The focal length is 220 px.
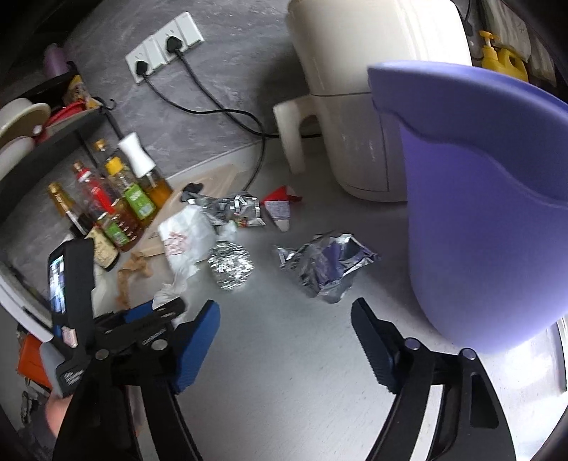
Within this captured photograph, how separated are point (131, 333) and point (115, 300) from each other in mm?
267

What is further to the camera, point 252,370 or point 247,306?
point 247,306

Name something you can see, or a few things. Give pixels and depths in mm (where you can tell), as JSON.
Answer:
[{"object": "torn foil wrapper", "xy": [327, 266], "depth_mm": 167}, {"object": "lilac plastic bucket", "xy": [490, 213]}, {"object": "cream-coloured air fryer", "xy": [362, 89], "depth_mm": 146}]

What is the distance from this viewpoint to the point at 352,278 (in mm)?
183

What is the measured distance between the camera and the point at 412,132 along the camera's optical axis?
0.054 metres

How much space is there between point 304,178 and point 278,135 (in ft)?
0.412

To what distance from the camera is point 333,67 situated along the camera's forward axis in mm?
143

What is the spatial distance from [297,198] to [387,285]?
0.171 meters

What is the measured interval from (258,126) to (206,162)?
144mm

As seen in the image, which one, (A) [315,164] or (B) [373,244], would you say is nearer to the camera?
(B) [373,244]

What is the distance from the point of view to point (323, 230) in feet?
0.805

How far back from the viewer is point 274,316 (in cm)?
19.2

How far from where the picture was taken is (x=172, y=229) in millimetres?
288

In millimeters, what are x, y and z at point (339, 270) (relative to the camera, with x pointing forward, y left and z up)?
(172, -45, -23)

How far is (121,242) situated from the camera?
0.388m

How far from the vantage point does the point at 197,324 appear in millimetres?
85

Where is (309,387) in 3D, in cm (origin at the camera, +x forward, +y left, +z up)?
(13.7, -1.9, -10.9)

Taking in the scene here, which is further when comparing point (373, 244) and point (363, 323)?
point (373, 244)
